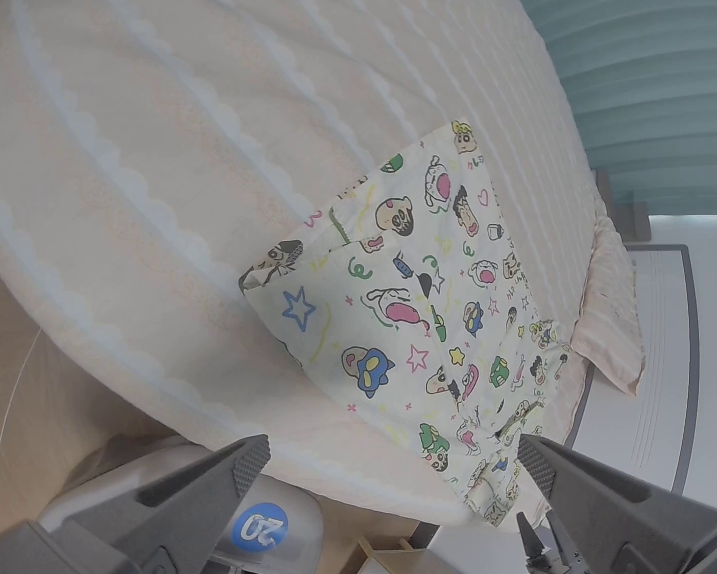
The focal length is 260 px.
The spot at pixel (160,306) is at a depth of 14.7 cm.
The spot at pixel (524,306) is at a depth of 39.5 cm.
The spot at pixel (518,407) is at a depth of 39.6 cm.
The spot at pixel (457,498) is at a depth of 30.9 cm.
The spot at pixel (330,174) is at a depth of 21.2 cm.
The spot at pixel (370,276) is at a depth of 22.0 cm.
